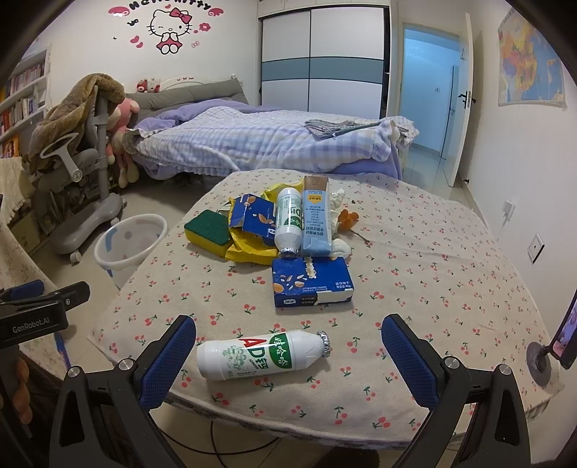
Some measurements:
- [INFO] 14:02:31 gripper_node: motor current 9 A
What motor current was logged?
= The logged motor current was 9 A.
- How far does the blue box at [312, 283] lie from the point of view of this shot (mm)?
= 249
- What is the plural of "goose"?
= The plural of "goose" is "geese".
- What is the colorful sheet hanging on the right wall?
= A map
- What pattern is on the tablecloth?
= It has small red cherry-like or floral motifs scattered over a pale background.
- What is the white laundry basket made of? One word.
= Plastic
